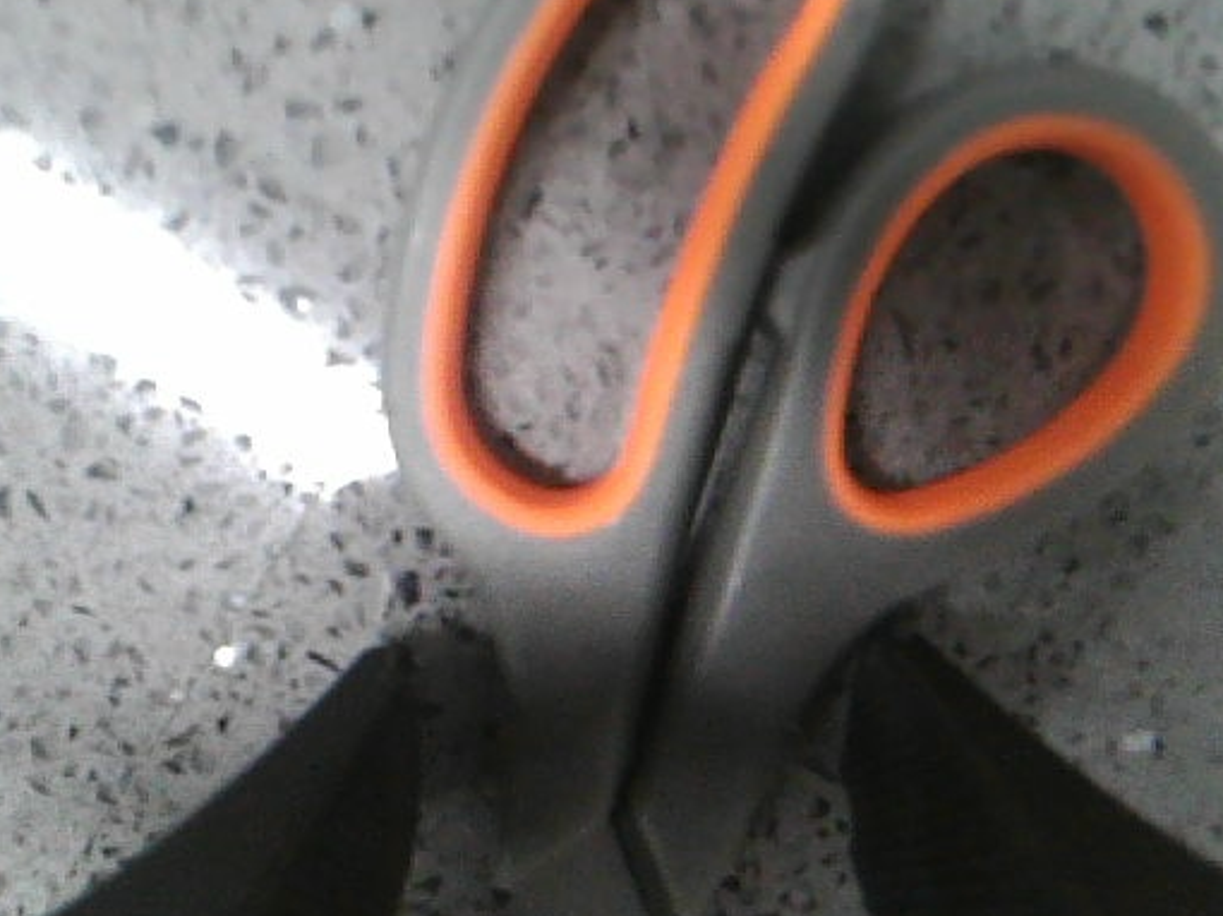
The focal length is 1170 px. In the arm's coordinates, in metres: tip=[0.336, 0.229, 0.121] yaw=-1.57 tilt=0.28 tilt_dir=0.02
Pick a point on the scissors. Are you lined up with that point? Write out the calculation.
Scissors: pixel (655, 550)
Spot straight below the gripper: (646, 719)
Offset right in the image ≈ 0.001 m
Offset up in the image ≈ 0.018 m
Image right, in the arm's axes = (cos(yaw), sin(yaw)) = (cos(-1.57), sin(-1.57)) = (0.001, -1.000)
Image up, in the arm's axes = (-sin(yaw), cos(yaw)) = (1.000, 0.001)
Move = offset right × image right + offset up × image up = 0.001 × (0.001, -1.000) + 0.018 × (1.000, 0.001) = (0.018, -0.001) m
Target = tip + move = (0.336, 0.229) + (0.018, -0.001) = (0.354, 0.228) m
Distance to move = √(0.018² + (-0.001)²) = 0.018 m
Lined up (within 0.02 m)? 0.018 < 0.02, so yes
